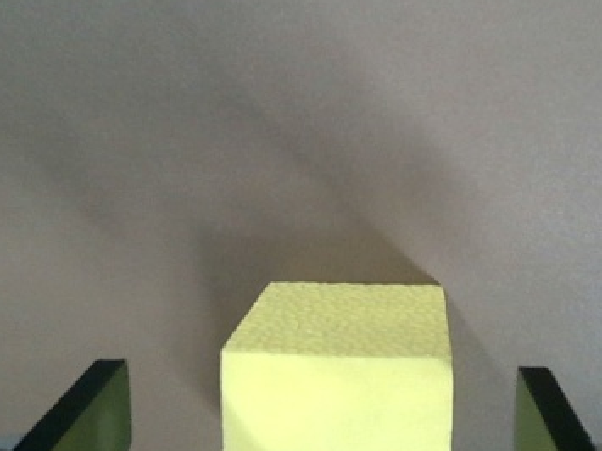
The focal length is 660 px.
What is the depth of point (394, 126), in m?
0.22
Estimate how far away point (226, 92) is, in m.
0.22
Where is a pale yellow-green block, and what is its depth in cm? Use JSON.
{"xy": [334, 372], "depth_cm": 16.5}
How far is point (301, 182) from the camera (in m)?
0.22
